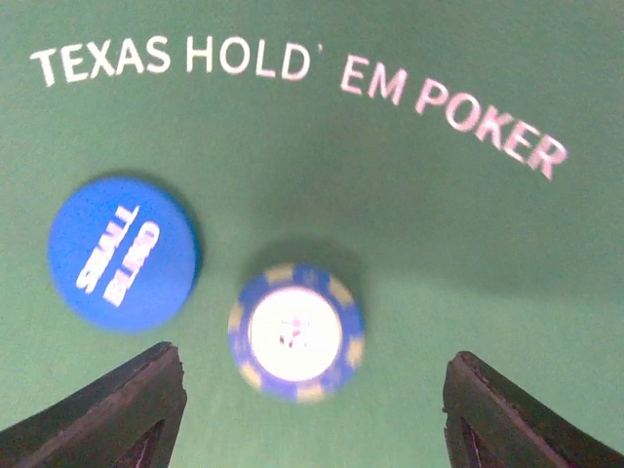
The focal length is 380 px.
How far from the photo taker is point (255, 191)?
0.119 metres

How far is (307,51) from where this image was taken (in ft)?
0.373

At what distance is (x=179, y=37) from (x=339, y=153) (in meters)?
0.060

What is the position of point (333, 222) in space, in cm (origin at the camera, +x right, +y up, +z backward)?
(0.7, 0.3, -11.8)

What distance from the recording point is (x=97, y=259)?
0.118 metres

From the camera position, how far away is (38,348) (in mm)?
127

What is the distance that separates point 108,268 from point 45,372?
46 mm

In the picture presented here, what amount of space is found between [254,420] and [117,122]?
0.347 feet

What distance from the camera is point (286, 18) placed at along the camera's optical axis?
0.370 feet

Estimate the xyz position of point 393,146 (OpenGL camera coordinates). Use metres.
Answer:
(0.024, 0.026, -0.115)

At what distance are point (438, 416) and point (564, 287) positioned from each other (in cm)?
5.7

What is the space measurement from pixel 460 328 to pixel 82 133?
0.134 meters

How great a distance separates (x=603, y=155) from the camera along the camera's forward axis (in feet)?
0.371

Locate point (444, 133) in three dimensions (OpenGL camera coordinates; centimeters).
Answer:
(4.0, 3.0, -11.4)

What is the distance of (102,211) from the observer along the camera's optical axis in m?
0.117

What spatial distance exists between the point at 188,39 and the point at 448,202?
0.305ft

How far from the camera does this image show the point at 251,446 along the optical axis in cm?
12.7

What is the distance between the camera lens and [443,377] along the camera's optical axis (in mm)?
122
